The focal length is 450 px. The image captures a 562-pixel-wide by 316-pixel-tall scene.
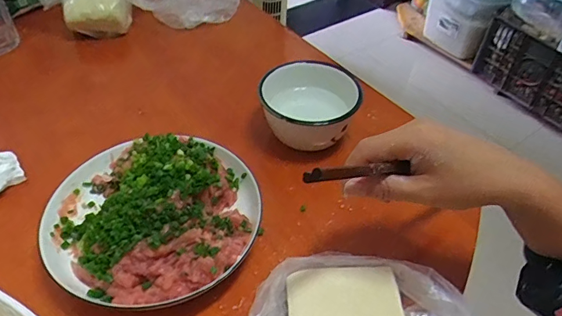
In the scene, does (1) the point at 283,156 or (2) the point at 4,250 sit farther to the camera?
(1) the point at 283,156

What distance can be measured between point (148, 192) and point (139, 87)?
271 millimetres

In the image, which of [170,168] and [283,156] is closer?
[170,168]

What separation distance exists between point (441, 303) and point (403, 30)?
8.313 ft

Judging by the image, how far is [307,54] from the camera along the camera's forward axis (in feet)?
2.383

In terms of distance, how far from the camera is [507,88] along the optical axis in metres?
2.149

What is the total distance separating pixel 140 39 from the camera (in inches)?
28.35

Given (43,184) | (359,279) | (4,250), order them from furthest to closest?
(43,184) → (4,250) → (359,279)

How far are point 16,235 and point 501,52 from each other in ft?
7.052

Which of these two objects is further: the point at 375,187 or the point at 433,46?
the point at 433,46

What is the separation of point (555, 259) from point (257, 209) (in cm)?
25.1

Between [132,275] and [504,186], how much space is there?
0.289 m

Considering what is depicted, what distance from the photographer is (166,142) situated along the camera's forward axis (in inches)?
18.30

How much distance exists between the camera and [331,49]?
8.696 ft

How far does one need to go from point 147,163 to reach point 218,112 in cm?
16.2

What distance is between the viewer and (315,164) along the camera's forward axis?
524 millimetres

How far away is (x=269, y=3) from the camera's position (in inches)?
73.69

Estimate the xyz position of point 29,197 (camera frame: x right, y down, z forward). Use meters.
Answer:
(-0.267, 0.042, 0.476)

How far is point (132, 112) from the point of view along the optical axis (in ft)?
1.931

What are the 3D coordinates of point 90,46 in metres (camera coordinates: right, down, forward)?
(-0.304, -0.178, 0.714)

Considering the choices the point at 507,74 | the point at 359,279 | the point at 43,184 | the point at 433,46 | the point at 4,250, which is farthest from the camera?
the point at 433,46

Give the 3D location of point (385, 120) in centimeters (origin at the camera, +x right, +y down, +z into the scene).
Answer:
(13.5, -4.8, 57.8)

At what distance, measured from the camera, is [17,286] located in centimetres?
39.9
